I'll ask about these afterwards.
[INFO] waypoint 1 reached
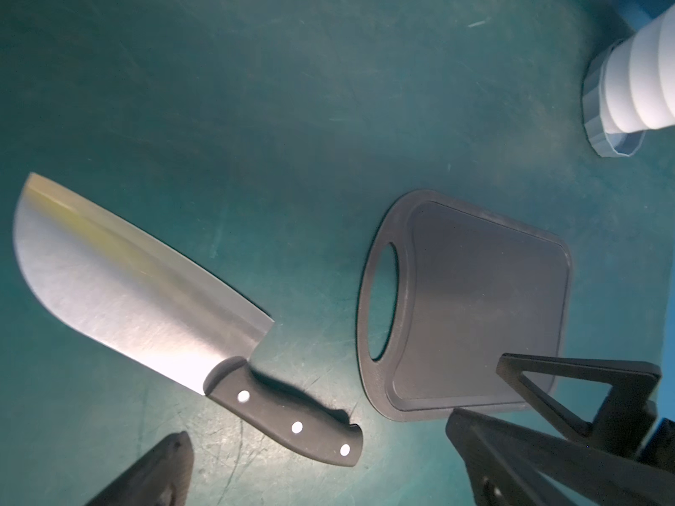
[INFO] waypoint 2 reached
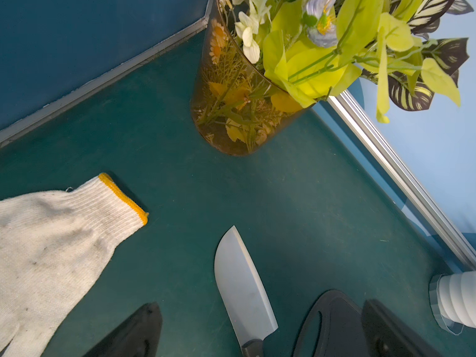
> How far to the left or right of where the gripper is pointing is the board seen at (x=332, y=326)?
Roughly 11.8cm to the right for the board seen at (x=332, y=326).
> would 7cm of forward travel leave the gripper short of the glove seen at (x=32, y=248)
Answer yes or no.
yes
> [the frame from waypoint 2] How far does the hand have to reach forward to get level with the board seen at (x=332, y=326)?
14.8cm along the approach axis.
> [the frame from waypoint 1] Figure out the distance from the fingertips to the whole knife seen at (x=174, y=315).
13.4cm from the fingertips.
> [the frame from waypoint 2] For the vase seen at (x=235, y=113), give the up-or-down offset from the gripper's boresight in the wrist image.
Go 3.8cm up.
